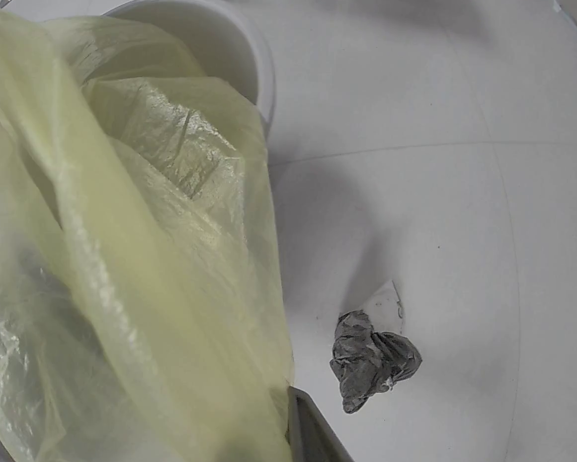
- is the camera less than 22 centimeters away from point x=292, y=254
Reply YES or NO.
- NO
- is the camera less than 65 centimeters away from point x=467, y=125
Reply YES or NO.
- YES
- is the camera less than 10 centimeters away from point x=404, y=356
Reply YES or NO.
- NO
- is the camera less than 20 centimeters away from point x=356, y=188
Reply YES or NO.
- NO
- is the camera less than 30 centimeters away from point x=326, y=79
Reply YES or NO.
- NO
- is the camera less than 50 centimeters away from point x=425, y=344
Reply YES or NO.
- YES
